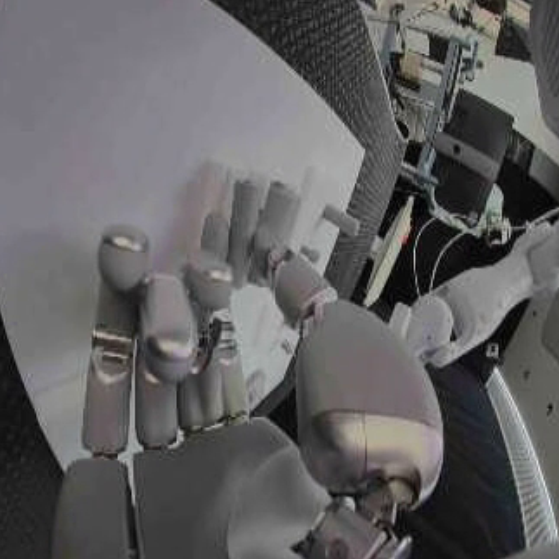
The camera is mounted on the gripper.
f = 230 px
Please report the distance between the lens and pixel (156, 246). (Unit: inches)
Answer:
Maybe 4.5 inches.
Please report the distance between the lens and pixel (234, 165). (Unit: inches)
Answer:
Maybe 5.4 inches.
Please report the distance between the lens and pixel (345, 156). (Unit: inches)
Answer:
Maybe 10.5 inches.
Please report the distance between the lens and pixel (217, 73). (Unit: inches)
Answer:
Maybe 3.9 inches.
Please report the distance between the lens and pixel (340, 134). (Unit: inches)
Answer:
Maybe 9.2 inches.
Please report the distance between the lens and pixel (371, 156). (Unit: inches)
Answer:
Maybe 14.1 inches.
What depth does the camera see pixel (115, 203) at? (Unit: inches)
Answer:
Roughly 3.4 inches.
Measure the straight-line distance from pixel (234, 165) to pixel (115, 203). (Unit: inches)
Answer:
2.9 inches
